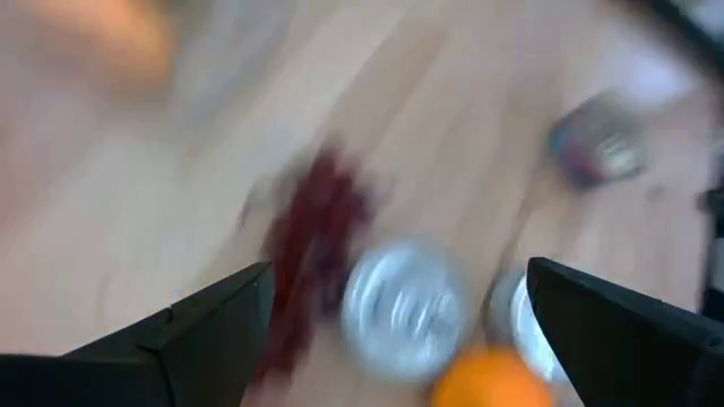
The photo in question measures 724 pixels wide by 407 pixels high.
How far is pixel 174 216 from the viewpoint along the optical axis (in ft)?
0.742

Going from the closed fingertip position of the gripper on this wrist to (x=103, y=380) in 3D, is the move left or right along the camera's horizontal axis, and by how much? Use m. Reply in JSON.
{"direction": "left", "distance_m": 0.044}

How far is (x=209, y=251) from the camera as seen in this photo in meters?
0.228

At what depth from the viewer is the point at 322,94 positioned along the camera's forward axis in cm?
28.6

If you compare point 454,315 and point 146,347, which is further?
point 454,315

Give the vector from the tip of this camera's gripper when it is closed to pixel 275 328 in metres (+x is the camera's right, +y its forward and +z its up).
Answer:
(-0.066, 0.117, -0.056)

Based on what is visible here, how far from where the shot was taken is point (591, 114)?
0.335 metres

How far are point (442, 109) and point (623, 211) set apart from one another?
0.223m

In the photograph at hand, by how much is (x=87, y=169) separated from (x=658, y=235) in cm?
50.7

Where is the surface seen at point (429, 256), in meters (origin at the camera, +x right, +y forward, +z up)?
(0.042, 0.242, -0.032)

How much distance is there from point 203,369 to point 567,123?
1.212 feet

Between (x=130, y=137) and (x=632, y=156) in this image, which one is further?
(x=632, y=156)

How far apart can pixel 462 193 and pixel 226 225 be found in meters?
0.186

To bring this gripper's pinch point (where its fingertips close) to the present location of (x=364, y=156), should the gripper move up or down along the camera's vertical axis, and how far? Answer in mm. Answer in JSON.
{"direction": "up", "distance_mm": 58}

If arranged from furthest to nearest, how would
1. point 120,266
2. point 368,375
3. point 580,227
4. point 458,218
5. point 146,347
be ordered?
point 580,227, point 458,218, point 368,375, point 120,266, point 146,347

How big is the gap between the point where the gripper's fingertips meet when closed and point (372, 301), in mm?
114

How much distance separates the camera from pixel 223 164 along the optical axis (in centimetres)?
24.5

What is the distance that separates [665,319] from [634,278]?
35.7 centimetres

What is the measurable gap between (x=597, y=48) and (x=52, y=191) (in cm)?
54.3

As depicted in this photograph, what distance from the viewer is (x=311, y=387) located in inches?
8.95

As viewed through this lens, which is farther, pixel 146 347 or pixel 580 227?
pixel 580 227

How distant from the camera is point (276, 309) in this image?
0.229 metres

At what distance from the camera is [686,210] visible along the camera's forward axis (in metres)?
0.412

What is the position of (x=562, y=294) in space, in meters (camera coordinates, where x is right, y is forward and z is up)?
(0.048, 0.089, -0.021)

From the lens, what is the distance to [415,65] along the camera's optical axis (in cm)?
32.8

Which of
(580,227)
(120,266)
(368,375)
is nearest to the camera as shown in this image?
(120,266)

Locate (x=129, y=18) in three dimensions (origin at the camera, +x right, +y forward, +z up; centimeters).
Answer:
(-13.3, 20.5, 10.7)
